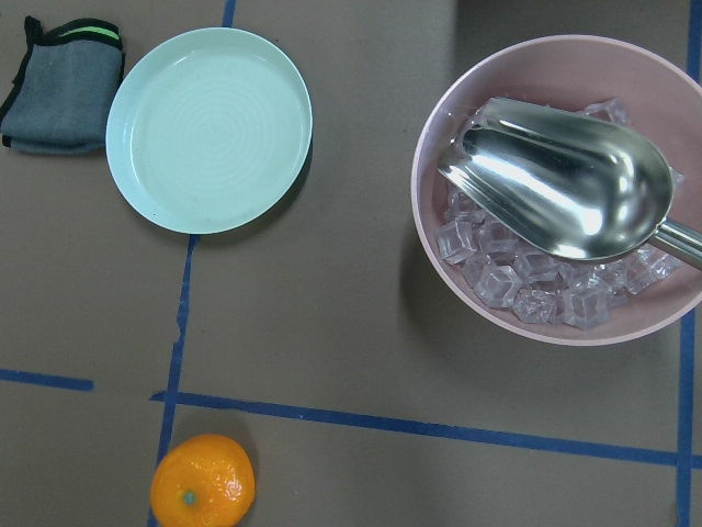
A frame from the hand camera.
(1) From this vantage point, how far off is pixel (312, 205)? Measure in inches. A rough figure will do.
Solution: 17
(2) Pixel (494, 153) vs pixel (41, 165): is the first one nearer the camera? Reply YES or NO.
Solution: YES
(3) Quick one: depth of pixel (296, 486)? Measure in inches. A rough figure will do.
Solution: 16
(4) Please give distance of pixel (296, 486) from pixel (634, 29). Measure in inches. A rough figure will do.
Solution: 18
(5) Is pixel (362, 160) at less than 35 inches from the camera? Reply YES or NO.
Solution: YES
